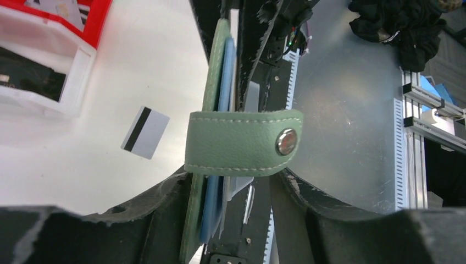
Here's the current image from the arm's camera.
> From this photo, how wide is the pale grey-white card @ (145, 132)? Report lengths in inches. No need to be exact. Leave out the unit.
2
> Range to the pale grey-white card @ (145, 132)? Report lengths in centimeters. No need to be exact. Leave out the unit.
42
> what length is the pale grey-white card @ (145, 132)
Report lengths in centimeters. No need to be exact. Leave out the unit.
9
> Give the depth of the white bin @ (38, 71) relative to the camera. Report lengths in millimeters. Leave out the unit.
375
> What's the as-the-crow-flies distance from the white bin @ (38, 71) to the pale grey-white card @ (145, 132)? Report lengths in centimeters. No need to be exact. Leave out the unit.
19
